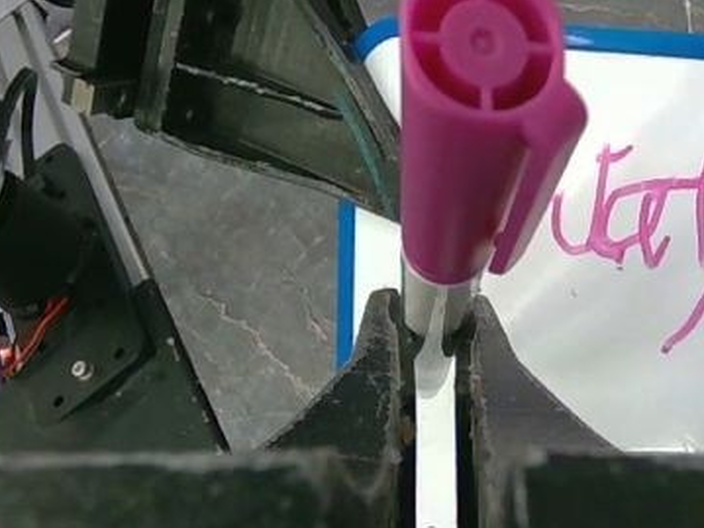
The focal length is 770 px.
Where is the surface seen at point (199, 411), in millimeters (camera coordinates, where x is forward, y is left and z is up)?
(389, 73, -71)

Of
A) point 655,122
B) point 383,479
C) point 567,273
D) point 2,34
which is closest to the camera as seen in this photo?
point 383,479

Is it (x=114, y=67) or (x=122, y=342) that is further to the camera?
(x=122, y=342)

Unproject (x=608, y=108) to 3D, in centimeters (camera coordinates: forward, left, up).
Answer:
(18.2, -6.4, 3.8)

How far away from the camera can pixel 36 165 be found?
21.01 inches

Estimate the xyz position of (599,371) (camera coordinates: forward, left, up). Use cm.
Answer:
(20.3, -6.7, -2.9)

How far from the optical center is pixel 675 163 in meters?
0.17

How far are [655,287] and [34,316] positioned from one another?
14.47 inches

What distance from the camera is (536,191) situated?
0.07m

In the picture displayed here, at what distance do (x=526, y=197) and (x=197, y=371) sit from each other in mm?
354

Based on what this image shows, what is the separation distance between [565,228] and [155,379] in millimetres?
272

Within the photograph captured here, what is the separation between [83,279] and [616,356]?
339 mm

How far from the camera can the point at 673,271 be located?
0.18 metres

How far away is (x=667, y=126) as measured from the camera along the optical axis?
0.573ft

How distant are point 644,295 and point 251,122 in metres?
0.12

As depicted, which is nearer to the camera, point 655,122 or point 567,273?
point 655,122

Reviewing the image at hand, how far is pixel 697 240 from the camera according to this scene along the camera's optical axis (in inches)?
6.96

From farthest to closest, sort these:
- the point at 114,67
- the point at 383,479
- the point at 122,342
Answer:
the point at 122,342, the point at 114,67, the point at 383,479

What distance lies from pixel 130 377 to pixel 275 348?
84 millimetres

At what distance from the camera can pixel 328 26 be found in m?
0.21

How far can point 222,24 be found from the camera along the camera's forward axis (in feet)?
0.73

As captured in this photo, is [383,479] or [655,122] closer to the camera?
[383,479]

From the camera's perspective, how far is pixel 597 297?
7.71 inches
